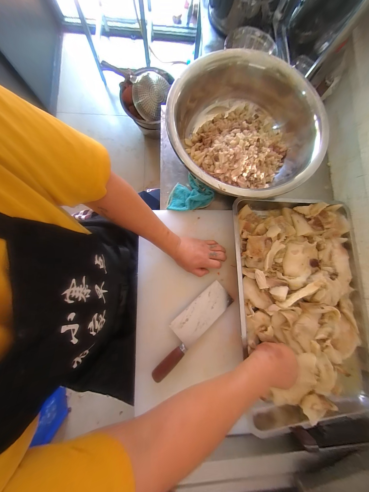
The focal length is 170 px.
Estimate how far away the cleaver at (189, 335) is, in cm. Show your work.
Edges: (226, 290), (151, 374)
Real span ≈ 30.4 cm
Span in the image = √((226 − 151)² + (374 − 290)²) = 113 px
Distance = focal length × real span ÷ span in the image = 170 × 30.4 ÷ 113 = 45.7 cm
